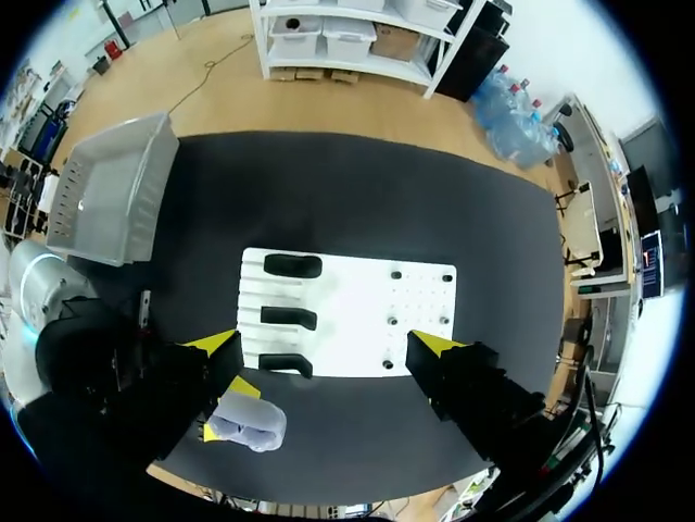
Between the board located at [348, 299] and the surface at [345, 102], which is at greater depth? -> surface at [345, 102]
Which one is farther, camera-wise: the surface at [395, 255] or the surface at [429, 358]? -> surface at [395, 255]
What is the distance between the surface at [304, 234] and the board located at [348, 299], measured point to point? I need it in m. Leave out the unit. -> 0.100
what is distance of the surface at [317, 241] to the camera
I need it in m. Leave out the unit. -> 0.297
Looking at this photo, what's the depth of the surface at [304, 234]? I need it in m. Leave out the unit. -> 0.297
Report the depth value at the surface at [251, 270]. I need it in m. Leave out the unit. -> 0.277
Where along the depth axis is the surface at [406, 200], counting from the camera? I need it in m. Leave out the unit. -> 0.316
